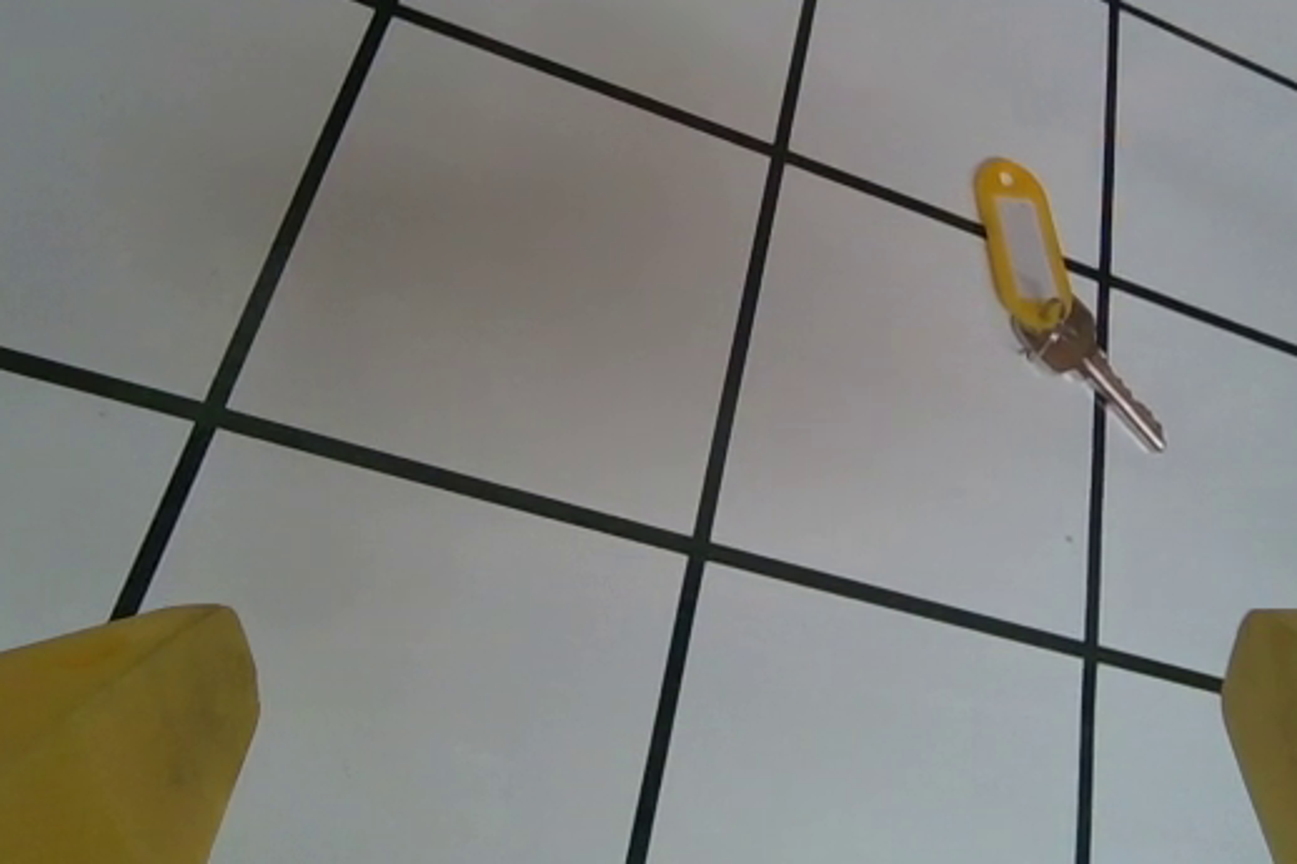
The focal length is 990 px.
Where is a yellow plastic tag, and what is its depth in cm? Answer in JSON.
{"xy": [1012, 201], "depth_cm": 27.1}
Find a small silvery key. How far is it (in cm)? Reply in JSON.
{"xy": [1057, 326], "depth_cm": 24.7}
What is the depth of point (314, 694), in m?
0.177
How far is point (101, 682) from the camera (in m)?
0.075
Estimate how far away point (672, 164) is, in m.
0.240
